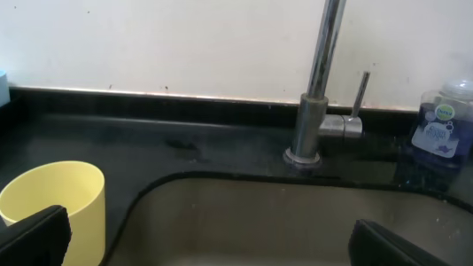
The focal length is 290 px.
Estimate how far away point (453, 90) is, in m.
0.416
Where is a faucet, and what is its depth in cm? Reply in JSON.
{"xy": [315, 123], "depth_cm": 39.6}
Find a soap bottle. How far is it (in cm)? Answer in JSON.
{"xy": [453, 113], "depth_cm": 41.2}
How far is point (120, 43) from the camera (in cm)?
47.6
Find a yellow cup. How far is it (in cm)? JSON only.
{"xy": [64, 183], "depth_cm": 26.8}
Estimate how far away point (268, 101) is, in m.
0.504
